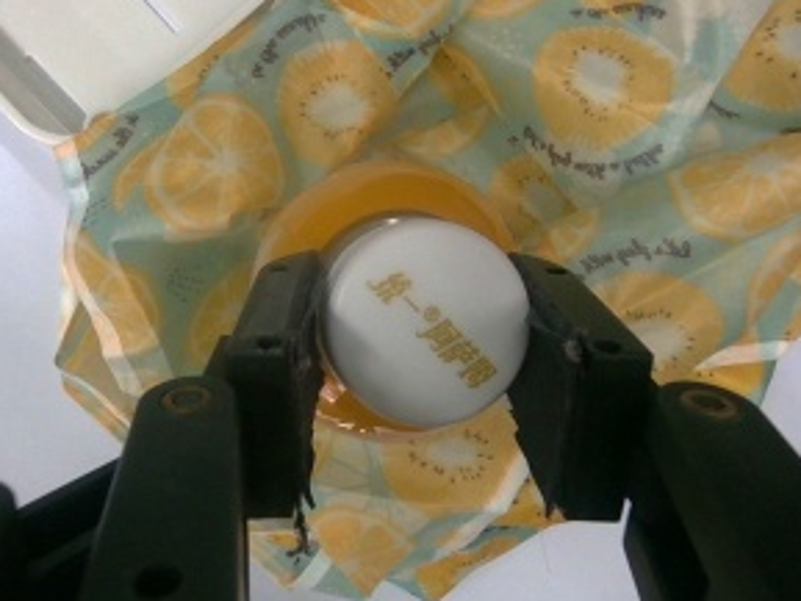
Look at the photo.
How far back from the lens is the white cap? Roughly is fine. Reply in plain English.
94 millimeters or so.
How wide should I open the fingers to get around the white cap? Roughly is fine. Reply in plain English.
That'd be about 32 millimeters.
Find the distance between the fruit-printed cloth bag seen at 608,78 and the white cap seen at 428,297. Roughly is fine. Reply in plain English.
roughly 154 millimeters
